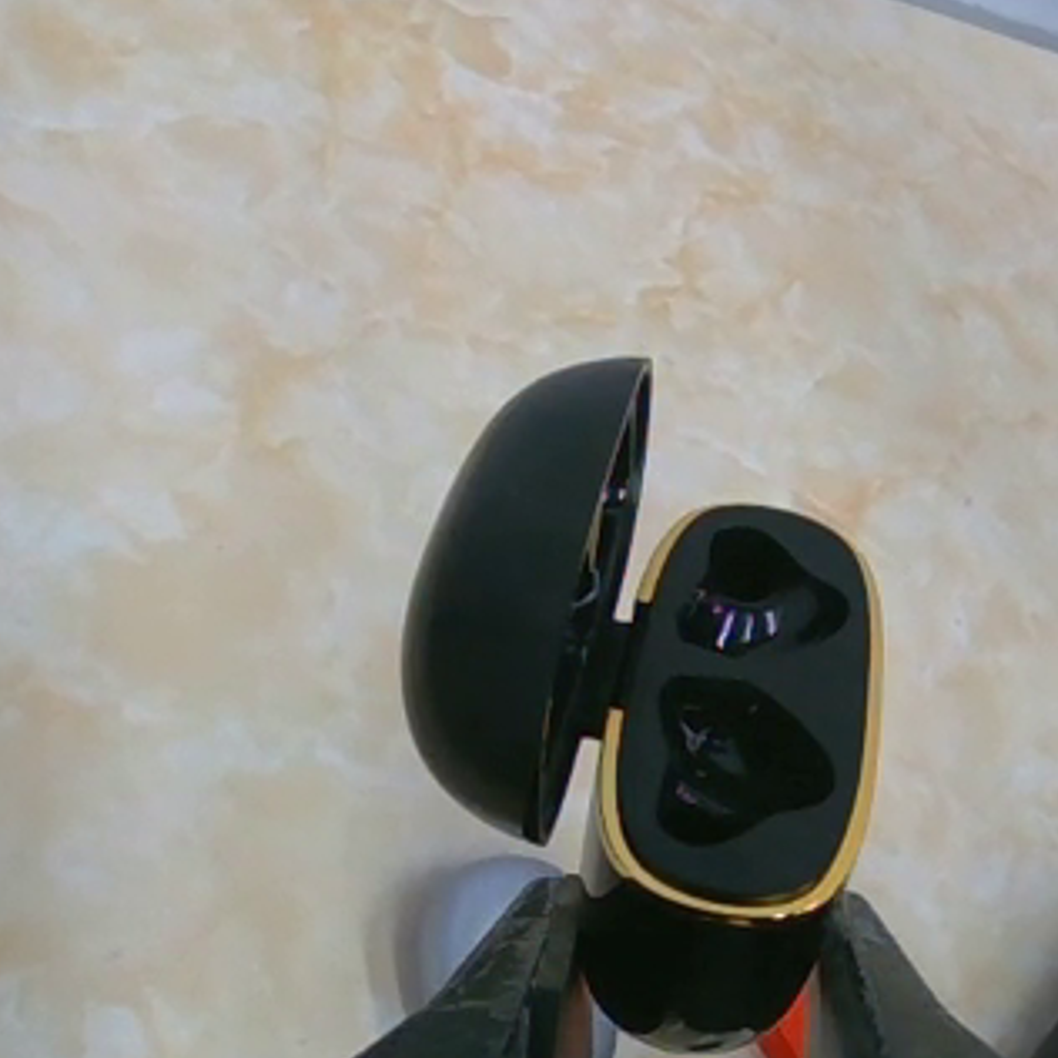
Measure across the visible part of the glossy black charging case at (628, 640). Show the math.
Actual span: about 4.8 cm
Endpoints: (483, 439), (822, 908)
Apparent span = sqrt((822 - 483)^2 + (908 - 439)^2) = 579 px
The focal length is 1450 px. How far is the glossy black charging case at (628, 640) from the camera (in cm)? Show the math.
Distance from the camera = focal length * actual span / apparent span = 1450 * 4.8 / 579 = 12.0 cm
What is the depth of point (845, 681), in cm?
12.7
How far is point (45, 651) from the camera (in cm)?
33.5
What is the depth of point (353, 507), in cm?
39.3
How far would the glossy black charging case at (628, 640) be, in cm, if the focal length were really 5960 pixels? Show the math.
Distance from the camera = focal length * actual span / apparent span = 5960 * 4.8 / 579 = 49.4 cm
